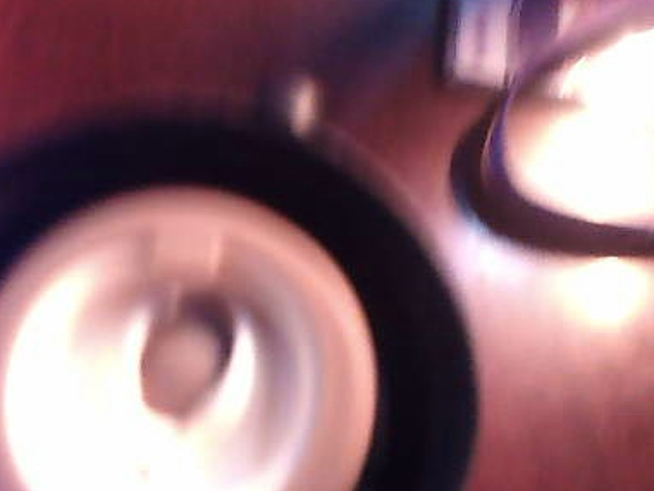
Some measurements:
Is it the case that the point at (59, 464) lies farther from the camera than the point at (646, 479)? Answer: no
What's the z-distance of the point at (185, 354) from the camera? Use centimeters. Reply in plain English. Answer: From the look of it, the point at (185, 354) is 8.1 centimeters from the camera.
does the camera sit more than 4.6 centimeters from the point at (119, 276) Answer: yes
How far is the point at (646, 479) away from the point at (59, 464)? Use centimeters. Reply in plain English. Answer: Going straight from the point at (646, 479) to the point at (59, 464) covers 16.3 centimeters.
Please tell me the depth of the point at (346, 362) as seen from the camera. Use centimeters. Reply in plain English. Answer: The picture puts the point at (346, 362) at a depth of 7.8 centimeters.
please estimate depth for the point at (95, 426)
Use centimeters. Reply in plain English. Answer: The distance between the camera and the point at (95, 426) comes out to 7.5 centimeters.
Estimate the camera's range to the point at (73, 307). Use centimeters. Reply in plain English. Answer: The point at (73, 307) sits 7.9 centimeters from the camera.
